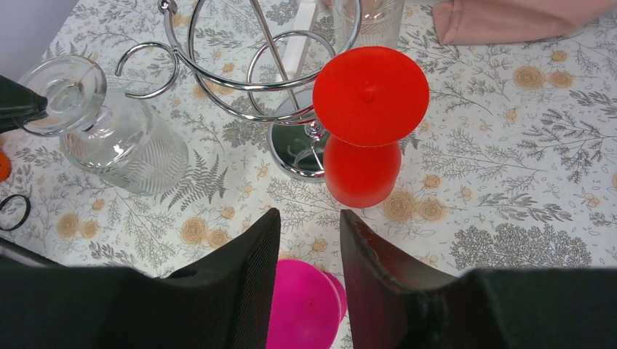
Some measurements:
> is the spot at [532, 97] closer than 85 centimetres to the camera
yes
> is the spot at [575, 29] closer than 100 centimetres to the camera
yes
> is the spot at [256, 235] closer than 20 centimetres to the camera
yes
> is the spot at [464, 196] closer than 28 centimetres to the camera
no
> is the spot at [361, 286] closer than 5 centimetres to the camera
no
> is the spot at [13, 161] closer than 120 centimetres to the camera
yes
